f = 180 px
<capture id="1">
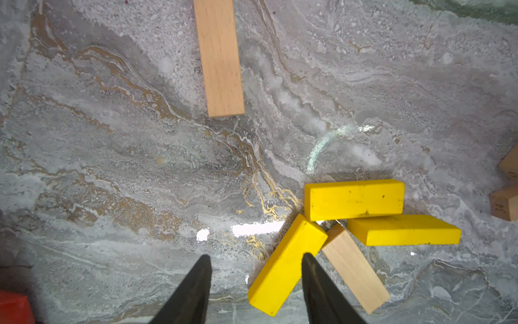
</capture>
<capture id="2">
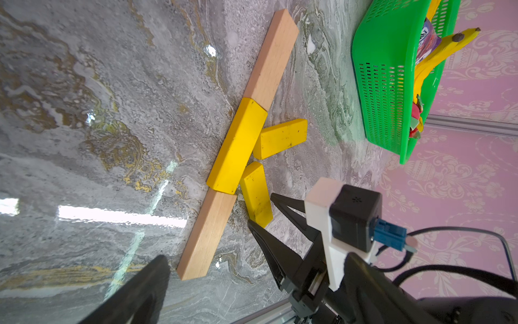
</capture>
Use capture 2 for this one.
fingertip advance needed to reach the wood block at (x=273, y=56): 14.3 centimetres
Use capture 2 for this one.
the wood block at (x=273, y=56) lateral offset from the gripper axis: right: 1.6 centimetres
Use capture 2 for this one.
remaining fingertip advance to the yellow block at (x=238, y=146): 10.5 centimetres
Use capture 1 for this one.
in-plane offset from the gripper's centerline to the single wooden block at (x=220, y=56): left: 2.8 centimetres, up: 9.1 centimetres
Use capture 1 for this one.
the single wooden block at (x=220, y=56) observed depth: 13.9 centimetres
